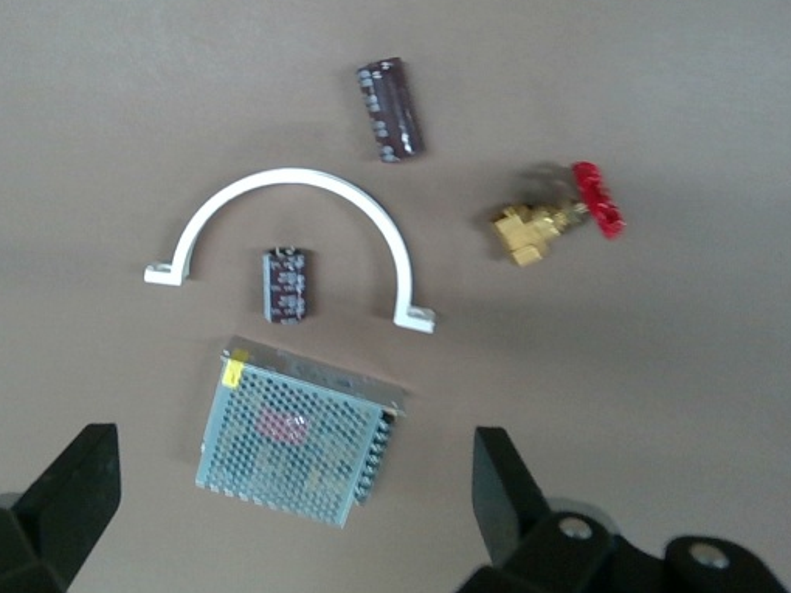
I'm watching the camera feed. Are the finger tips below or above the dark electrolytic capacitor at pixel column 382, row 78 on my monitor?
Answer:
below
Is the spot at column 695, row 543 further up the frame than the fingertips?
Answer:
no
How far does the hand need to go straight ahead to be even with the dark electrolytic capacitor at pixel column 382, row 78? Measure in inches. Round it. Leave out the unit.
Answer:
9
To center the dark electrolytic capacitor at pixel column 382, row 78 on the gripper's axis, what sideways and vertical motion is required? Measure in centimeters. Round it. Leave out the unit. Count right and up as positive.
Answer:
4, 14
